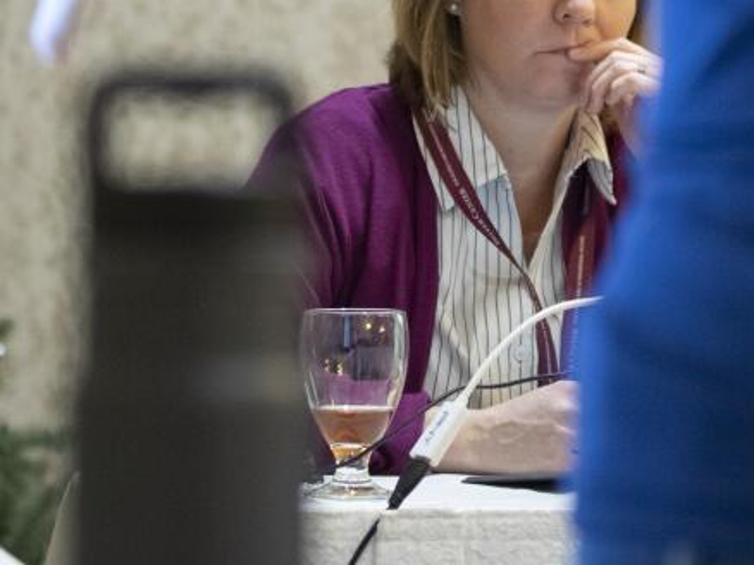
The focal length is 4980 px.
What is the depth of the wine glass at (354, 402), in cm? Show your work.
Endpoints: (354, 308), (354, 496)
True size: about 15.6 cm
Apparent size = 496 - 308 = 188 px
Distance = focal length * true size / apparent size = 4980 * 15.6 / 188 = 413.2 cm
